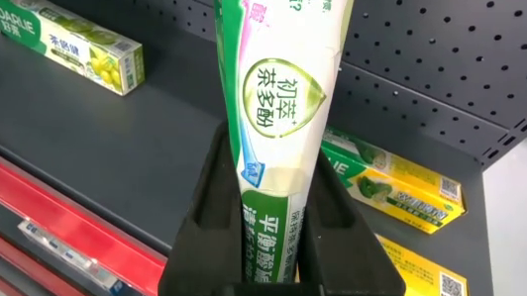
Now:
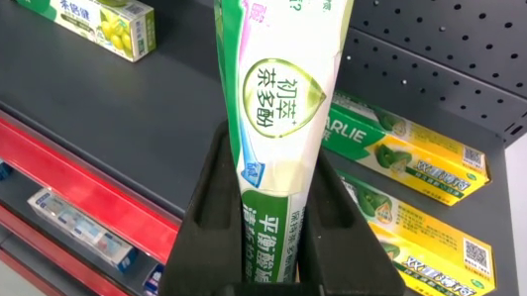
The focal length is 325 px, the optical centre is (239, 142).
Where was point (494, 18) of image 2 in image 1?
[466, 52]
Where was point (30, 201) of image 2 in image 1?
[20, 226]
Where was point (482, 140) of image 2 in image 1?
[461, 164]
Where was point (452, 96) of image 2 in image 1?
[431, 122]
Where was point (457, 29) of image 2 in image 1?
[432, 61]
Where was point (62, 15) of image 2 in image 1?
[53, 50]
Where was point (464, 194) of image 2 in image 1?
[442, 223]
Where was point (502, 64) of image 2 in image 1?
[476, 94]
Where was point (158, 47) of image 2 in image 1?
[148, 79]
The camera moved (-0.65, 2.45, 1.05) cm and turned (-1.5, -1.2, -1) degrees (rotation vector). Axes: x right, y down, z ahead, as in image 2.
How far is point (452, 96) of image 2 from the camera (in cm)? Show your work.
In image 1: (431, 122)
Lens distortion: small
With the camera's turn undone = (431, 122) rotated by (1.5, 1.2, 1) degrees = (441, 117)
Disparity in y = 117 − 96 = 21 px
Pixels from centre = 117 − 142 = -25 px
Depth = (focal length × move down − pixels from centre × move ahead) ÷ disparity = (325 × 2.45 − (-25) × 1.05) ÷ 21 = (796.25 − (-26.25)) ÷ 21 = 822.5 ÷ 21 = 39.2 cm
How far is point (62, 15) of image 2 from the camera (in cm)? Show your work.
In image 1: (53, 50)
Lens distortion: small
With the camera's turn undone = (53, 50) rotated by (1.5, 1.2, 1) degrees = (62, 39)
Disparity in y = 39 − 15 = 24 px
Pixels from centre = 39 − 142 = -103 px
Depth = (focal length × move down − pixels from centre × move ahead) ÷ disparity = (325 × 2.45 − (-103) × 1.05) ÷ 24 = (796.25 − (-108.15)) ÷ 24 = 904.4 ÷ 24 = 37.7 cm
